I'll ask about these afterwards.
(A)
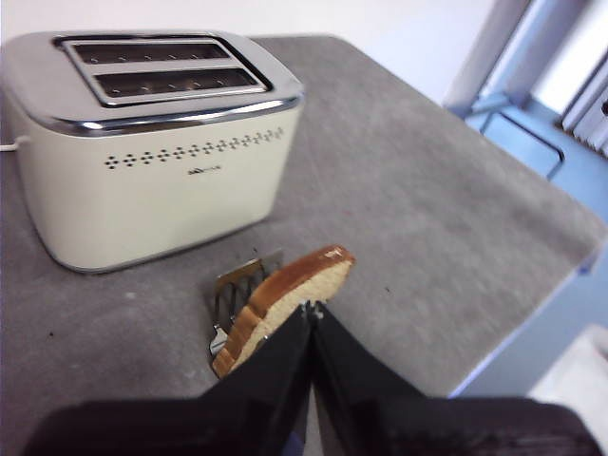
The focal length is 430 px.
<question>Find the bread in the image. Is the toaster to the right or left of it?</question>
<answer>left</answer>
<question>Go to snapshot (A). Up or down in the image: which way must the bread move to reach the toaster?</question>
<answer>up</answer>
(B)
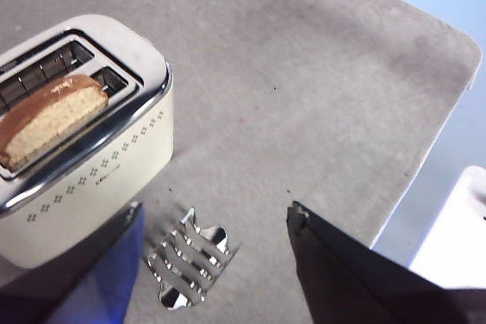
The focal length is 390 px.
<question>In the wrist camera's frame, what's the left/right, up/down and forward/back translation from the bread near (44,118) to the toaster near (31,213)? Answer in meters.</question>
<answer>left: 0.024 / down: 0.084 / forward: 0.029</answer>
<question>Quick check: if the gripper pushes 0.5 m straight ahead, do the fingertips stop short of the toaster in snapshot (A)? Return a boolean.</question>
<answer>False</answer>
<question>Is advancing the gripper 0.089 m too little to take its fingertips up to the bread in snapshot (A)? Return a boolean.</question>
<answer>True</answer>
